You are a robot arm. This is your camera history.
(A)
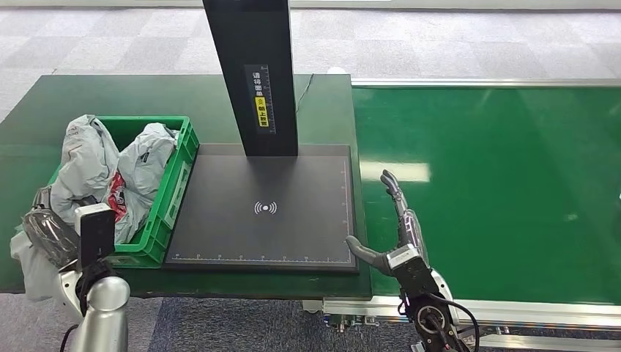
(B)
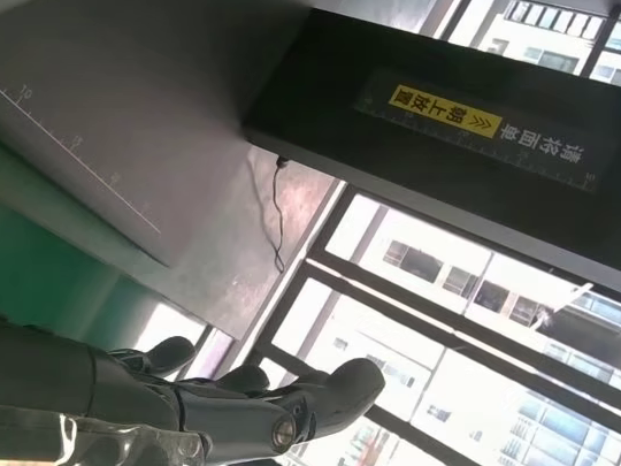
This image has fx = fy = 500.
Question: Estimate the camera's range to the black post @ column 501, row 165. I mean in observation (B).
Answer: about 40.2 centimeters

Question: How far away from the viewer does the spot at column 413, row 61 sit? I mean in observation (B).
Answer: about 44.4 centimeters

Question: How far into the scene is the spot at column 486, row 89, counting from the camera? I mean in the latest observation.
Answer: about 42.4 centimeters

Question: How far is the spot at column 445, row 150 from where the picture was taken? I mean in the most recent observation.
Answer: about 41.4 centimeters

